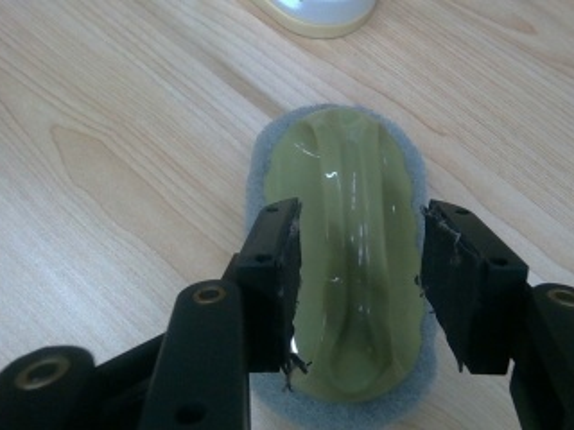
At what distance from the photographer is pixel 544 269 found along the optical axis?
0.18 m

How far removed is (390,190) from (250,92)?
0.10m

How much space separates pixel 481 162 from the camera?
19.3cm

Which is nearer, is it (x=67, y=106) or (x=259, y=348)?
(x=259, y=348)

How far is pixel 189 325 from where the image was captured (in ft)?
0.21

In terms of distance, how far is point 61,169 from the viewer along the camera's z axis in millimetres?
192

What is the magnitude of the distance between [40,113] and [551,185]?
25.9 cm

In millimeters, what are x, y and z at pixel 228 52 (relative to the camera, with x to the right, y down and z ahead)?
(-30, -86, 210)

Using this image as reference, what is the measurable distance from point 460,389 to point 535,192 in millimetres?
105

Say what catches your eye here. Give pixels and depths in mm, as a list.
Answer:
- scrubbing sponge (339, 260): 137 mm

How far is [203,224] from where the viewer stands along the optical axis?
185mm

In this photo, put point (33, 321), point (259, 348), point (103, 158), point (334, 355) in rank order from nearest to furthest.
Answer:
1. point (259, 348)
2. point (334, 355)
3. point (33, 321)
4. point (103, 158)

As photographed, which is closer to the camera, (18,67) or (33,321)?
(33,321)

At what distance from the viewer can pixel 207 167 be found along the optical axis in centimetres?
19.2

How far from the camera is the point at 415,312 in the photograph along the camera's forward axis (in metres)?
0.14

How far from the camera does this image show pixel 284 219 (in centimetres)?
9.6

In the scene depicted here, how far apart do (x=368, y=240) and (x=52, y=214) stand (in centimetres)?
14.4

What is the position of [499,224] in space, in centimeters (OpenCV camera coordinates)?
(10.6, 0.5, 18.4)
